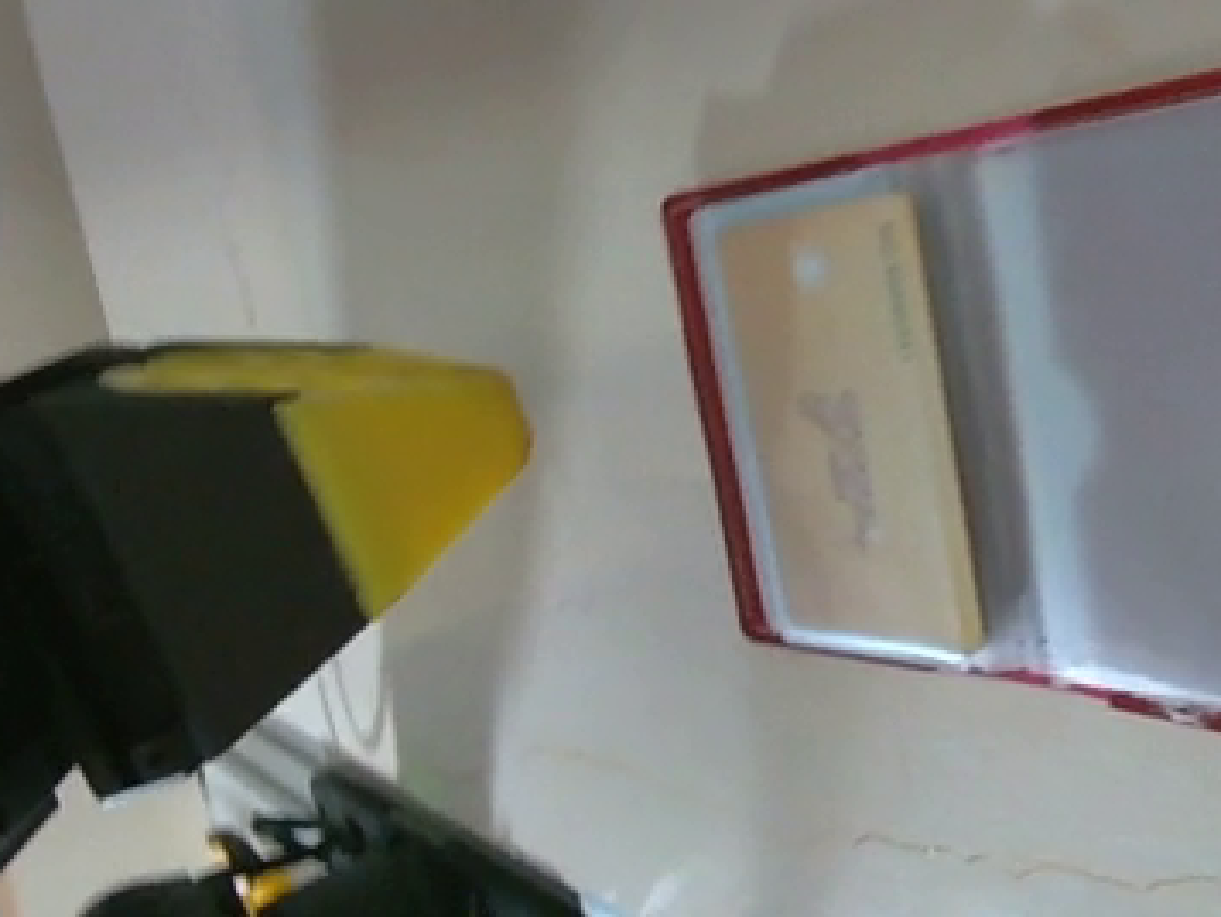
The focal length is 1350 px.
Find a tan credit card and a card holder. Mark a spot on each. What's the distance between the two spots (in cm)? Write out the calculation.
Tan credit card: at (825, 323), depth ≈ 25.6 cm
Card holder: at (1079, 408), depth ≈ 22.4 cm
Difference across the image ≈ 4.3 cm
Depth difference = 25.6 − 22.4 = 3.2 cm
Straight-line distance = √(difference across the image² + depth difference²) = √(4.3² + 3.2²) = 5.4 cm
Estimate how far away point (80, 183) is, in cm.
65.3
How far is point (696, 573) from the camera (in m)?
0.34
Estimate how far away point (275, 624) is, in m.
0.20
